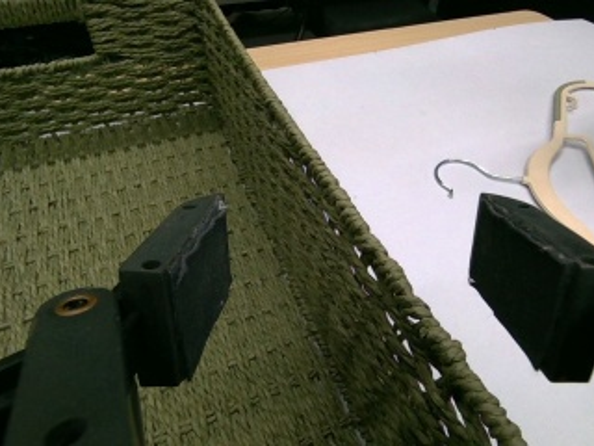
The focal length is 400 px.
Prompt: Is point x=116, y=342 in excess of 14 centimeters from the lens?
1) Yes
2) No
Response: 2

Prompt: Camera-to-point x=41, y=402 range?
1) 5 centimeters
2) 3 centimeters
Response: 1

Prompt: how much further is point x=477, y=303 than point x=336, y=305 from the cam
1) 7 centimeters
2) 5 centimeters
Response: 1

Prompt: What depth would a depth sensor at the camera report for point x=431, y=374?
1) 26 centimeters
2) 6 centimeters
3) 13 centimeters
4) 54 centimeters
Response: 3

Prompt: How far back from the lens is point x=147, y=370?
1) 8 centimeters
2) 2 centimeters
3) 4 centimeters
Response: 1

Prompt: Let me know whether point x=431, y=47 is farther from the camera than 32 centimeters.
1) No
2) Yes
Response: 2

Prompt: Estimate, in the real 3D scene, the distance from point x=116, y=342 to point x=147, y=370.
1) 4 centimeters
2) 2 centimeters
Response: 2

